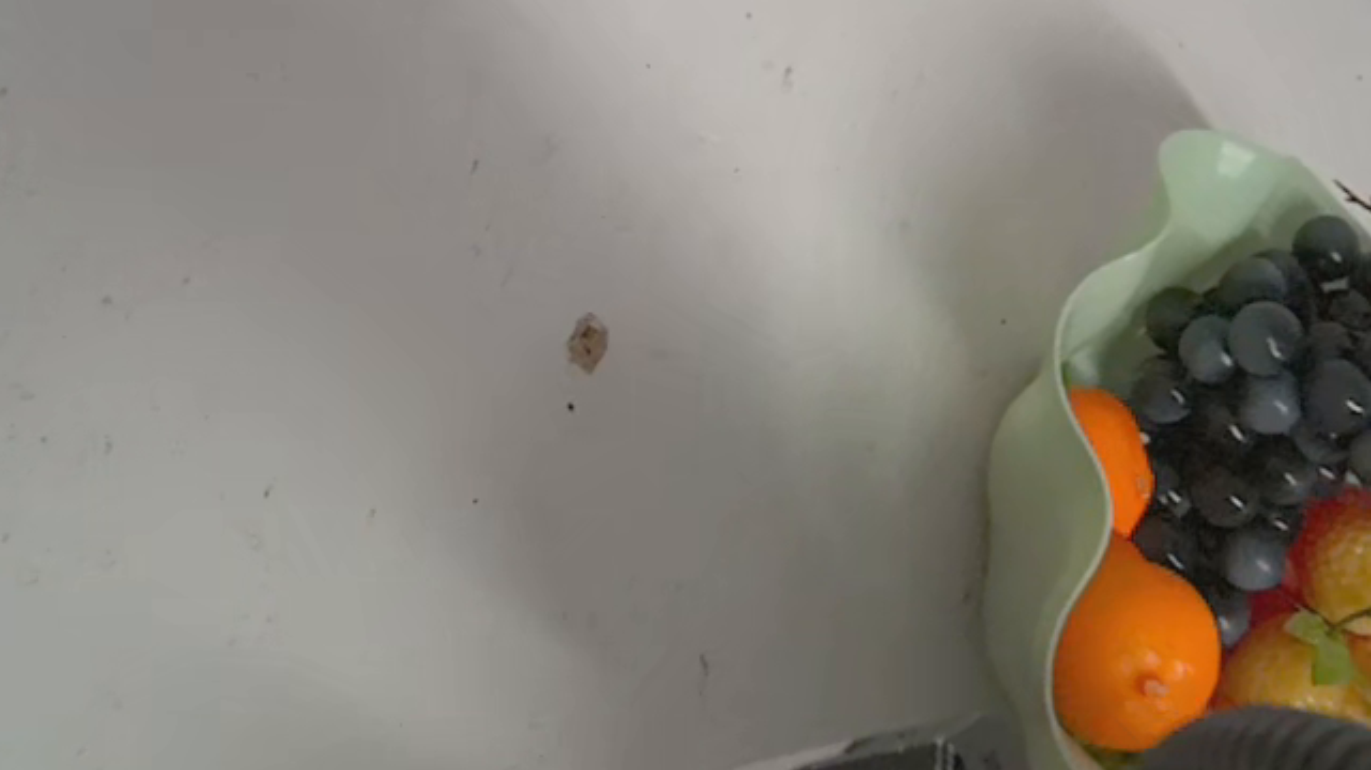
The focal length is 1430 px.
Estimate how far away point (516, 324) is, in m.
0.31
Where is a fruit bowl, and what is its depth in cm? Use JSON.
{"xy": [1243, 197], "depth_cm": 40.6}
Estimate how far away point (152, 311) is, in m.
0.26
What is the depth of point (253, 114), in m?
0.28
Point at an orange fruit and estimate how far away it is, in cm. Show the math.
Location: (1143, 636)
Edge pixels: (1088, 743), (1182, 583)
Span in the image = sqrt((1182 - 1088)^2 + (743 - 583)^2) = 186 px
Physical span: about 4.2 cm
Distance from the camera = focal length * physical span / span in the image = 1430 * 4.2 / 186 = 32.3 cm
